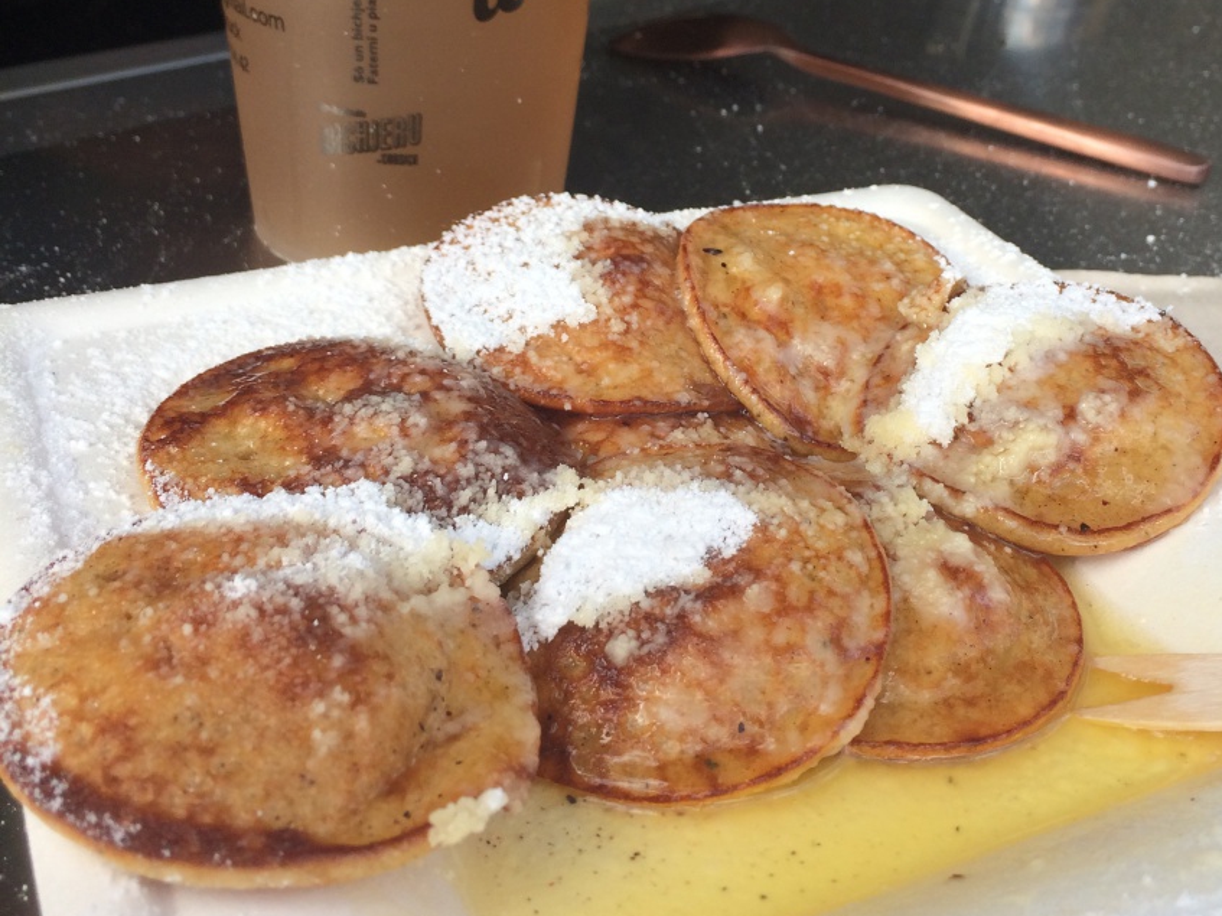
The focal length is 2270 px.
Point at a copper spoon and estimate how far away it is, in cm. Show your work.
Pixel: (895, 88)
Edges: (618, 38), (1211, 166)
Span in the image = sqrt((1211 - 618)^2 + (166 - 38)^2) = 607 px
Physical span: about 13.1 cm
Distance = focal length * physical span / span in the image = 2270 * 13.1 / 607 = 49.0 cm
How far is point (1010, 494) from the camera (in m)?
0.317
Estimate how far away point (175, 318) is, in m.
0.341
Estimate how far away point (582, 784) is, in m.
0.277
